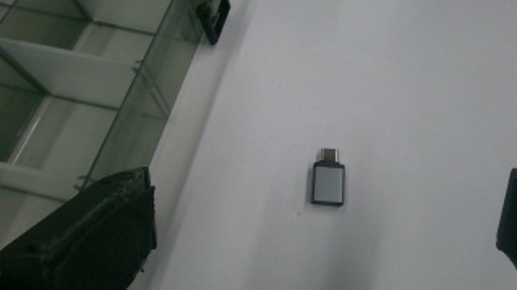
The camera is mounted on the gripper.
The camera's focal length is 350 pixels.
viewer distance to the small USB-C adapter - 16 centimeters.
